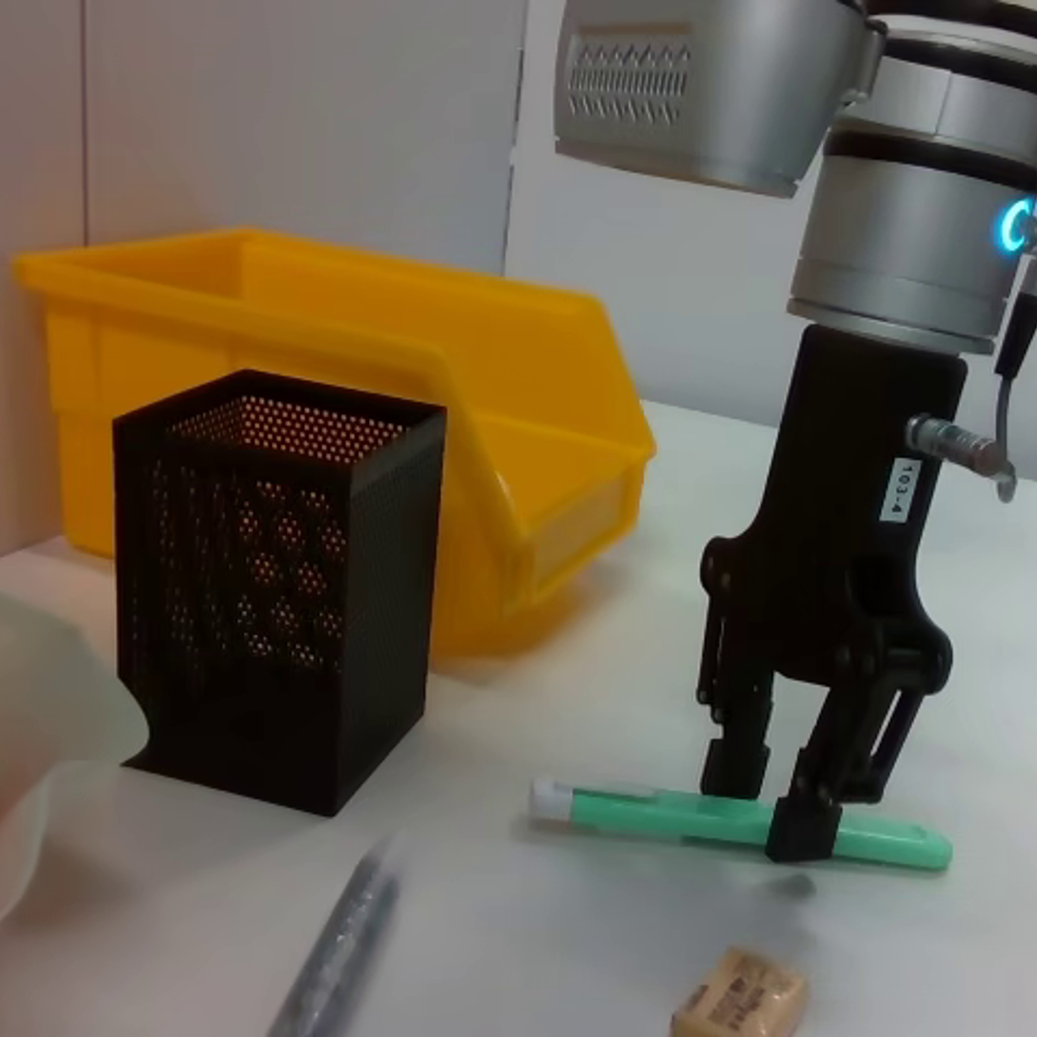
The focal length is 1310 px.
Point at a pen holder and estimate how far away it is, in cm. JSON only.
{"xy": [275, 497], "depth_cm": 35.6}
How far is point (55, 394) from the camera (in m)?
0.518
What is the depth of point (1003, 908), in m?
0.385
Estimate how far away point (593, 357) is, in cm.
56.2
